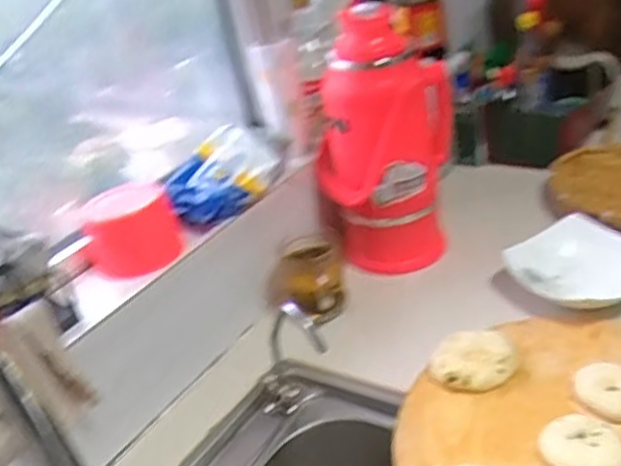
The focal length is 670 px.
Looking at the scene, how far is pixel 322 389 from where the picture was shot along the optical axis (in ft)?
2.728

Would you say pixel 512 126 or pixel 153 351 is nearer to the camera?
pixel 153 351

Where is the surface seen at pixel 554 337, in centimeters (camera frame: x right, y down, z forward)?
(30.0, 12.9, 80.8)

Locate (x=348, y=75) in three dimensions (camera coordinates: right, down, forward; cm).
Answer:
(5.0, -20.9, 89.4)

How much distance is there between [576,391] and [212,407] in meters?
0.431

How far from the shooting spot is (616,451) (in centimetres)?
64.3

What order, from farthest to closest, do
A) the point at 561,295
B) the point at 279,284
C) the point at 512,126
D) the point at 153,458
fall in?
1. the point at 512,126
2. the point at 279,284
3. the point at 561,295
4. the point at 153,458

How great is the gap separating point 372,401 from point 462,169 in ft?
1.962

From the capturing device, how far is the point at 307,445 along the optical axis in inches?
31.82

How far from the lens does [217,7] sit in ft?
3.326

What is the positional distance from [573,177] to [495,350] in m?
0.474

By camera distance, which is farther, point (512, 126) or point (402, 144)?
point (512, 126)

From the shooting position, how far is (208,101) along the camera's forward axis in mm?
1066

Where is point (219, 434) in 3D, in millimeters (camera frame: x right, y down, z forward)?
(-103, 231, 788)

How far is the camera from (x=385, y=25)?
914mm

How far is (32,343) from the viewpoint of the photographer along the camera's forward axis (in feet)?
2.128

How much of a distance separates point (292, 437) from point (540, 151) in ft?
2.543

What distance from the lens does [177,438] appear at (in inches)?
31.89

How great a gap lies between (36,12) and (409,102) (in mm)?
476

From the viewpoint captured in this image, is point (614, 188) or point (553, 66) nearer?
point (614, 188)

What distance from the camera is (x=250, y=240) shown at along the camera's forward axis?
0.972 metres

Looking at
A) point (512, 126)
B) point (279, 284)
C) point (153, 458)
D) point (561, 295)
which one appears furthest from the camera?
point (512, 126)

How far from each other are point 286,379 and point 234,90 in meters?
0.474
